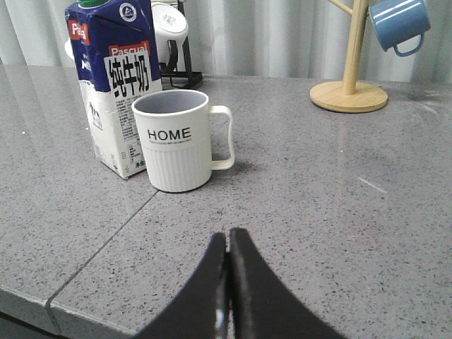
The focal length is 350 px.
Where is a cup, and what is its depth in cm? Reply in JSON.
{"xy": [171, 118], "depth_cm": 34.6}
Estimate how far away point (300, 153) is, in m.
0.458
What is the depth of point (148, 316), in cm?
25.8
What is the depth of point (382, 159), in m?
0.430
